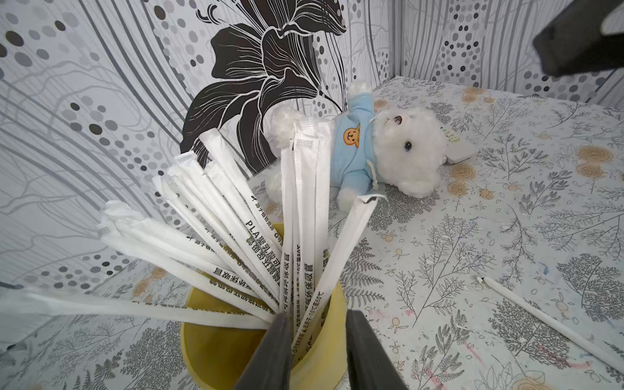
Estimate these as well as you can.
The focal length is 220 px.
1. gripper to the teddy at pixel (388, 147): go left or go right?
right
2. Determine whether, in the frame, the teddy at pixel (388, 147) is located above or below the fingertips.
above
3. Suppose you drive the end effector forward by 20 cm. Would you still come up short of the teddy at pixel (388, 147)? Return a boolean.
true
